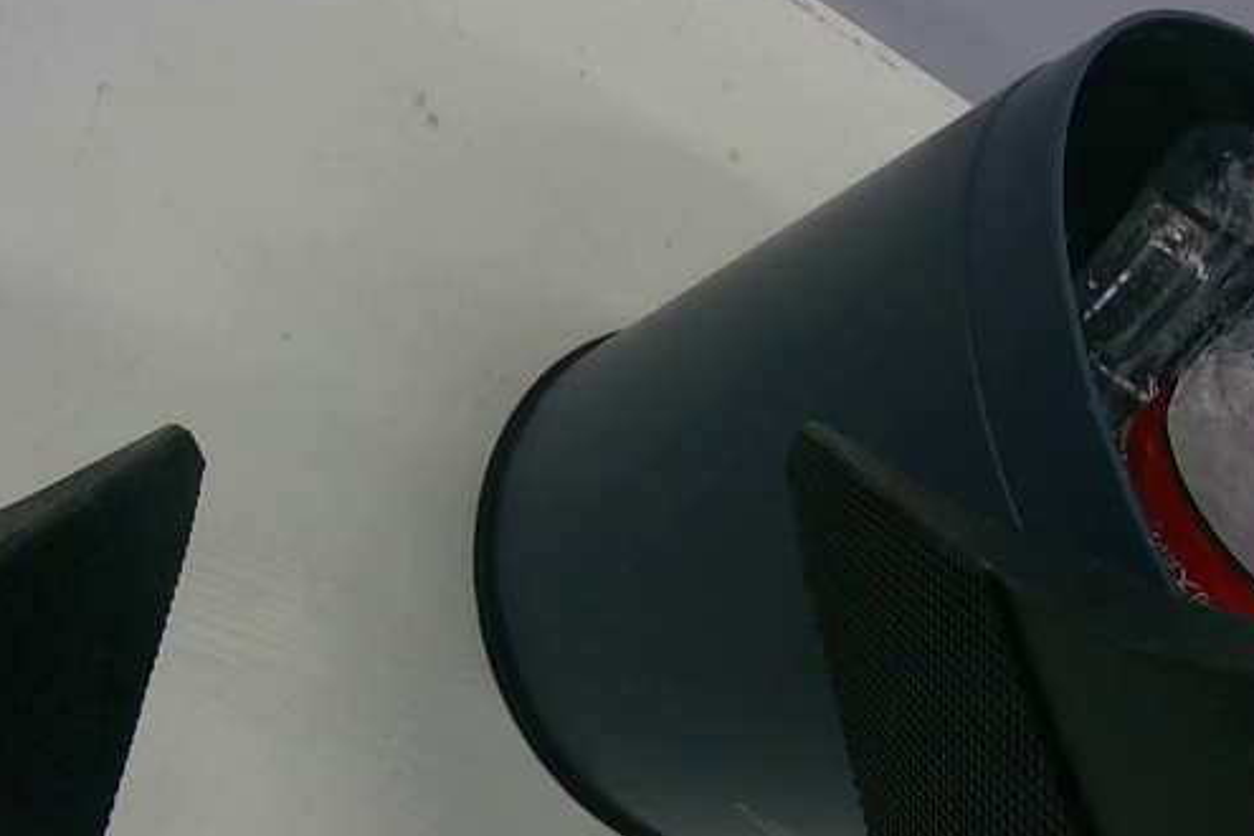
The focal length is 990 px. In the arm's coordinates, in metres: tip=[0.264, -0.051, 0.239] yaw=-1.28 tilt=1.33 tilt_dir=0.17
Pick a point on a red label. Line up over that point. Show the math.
Red label: at (1209, 576)
Spot straight below the gripper: (208, 679)
Gap right in the image ≈ 0.129 m
Gap up in the image ≈ -0.005 m, after correcting for the viewing angle (in raw pixels, the point is above the landing spot)
Image right, in the arm's axes = (cos(yaw), sin(yaw)) = (cos(-1.28), sin(-1.28)) = (0.287, -0.958)
Image up, in the arm's axes = (-sin(yaw), cos(yaw)) = (0.958, 0.287)
Move = gap right × image right + gap up × image up = 0.129 × (0.287, -0.958) + (-0.005) × (0.958, 0.287) = (0.032, -0.125) m
New position = tip + move = (0.264, -0.051) + (0.032, -0.125) = (0.296, -0.176) m
Distance to move = √(0.032² + (-0.125)²) = 0.129 m
Already lined up (within 0.02 m)? 0.129 ≥ 0.02, so no
